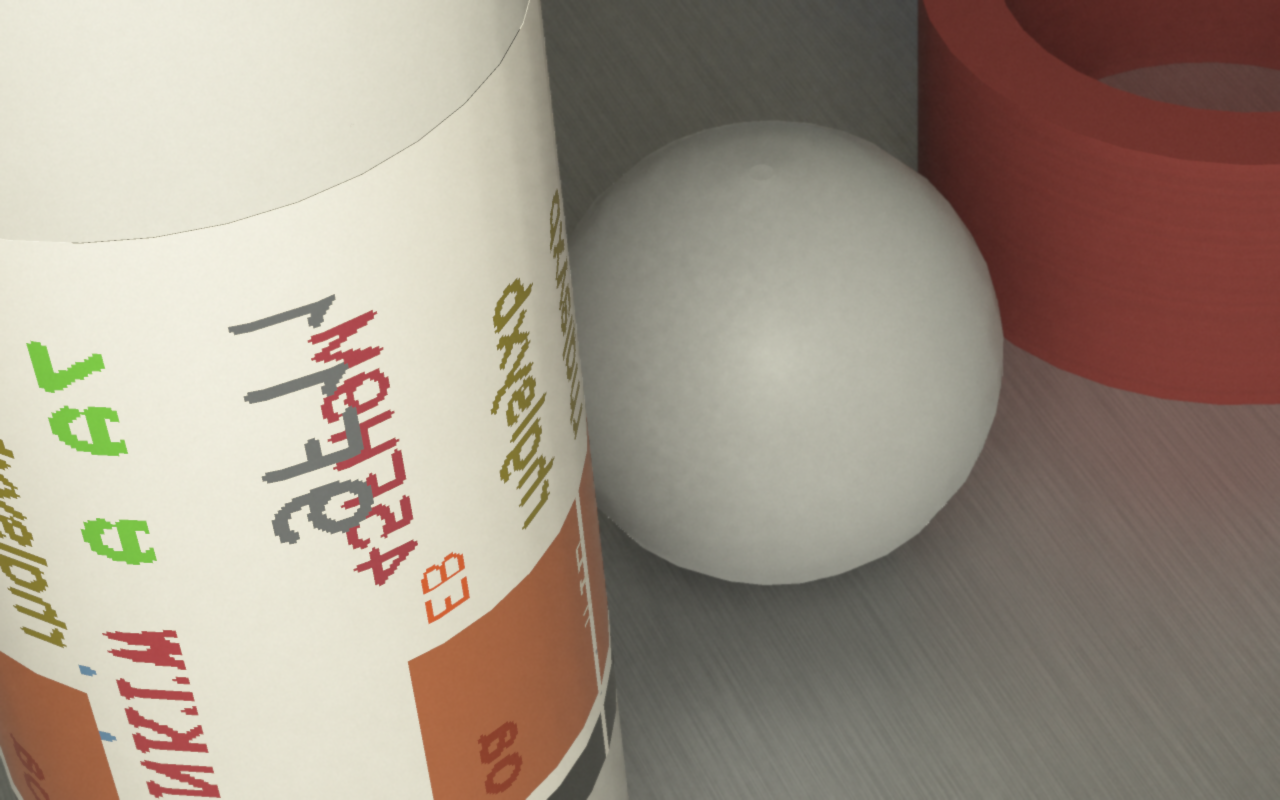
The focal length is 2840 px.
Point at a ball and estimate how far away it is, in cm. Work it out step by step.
Position in the image: (780, 351)
Opposite edges: (766, 121), (817, 578)
Span in pixels = √((817 - 766)² + (578 - 121)²) = 460 px
Real span ≈ 6.4 cm
Distance = focal length · real span / span in pixels = 2840 · 6.4 / 460 = 39.5 cm
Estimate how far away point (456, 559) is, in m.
0.30
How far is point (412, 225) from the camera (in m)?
0.27
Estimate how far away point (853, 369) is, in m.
0.38
